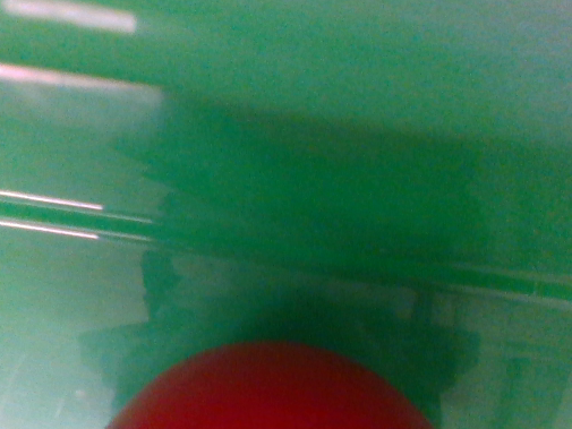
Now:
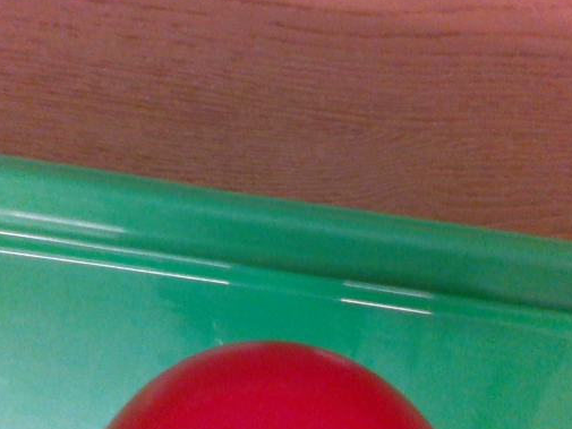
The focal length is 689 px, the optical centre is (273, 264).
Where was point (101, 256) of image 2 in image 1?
[18, 212]
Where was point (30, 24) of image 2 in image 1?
out of view
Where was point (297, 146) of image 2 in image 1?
[325, 39]
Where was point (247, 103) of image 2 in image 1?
out of view
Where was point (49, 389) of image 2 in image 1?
out of view
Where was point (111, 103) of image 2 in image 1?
out of view
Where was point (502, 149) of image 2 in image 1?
out of view
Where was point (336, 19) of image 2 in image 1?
out of view
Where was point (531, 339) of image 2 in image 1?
out of view
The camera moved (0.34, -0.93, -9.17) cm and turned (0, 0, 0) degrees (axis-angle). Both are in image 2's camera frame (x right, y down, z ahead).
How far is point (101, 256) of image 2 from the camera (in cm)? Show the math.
Same point in image 1: (18, 212)
Lens distortion: small
Without the rotation = (18, 212) rotated by (0, 0, 0) degrees = (18, 212)
Parallax in x = 18 - 101 = -83 px
Pixels from centre = 18 - 273 = -255 px
Depth = (focal length * move right - pixels from centre * move ahead) / parallax = (689 * 0.34 - (-255) * (-9.17)) / (-83) = (234.26 - 2338.35) / (-83) = -2104.09 / (-83) = 25.4 cm
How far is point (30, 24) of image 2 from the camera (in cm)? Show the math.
Same point in image 1: out of view, so can't triangulate
Depth ≈ 25.0 cm
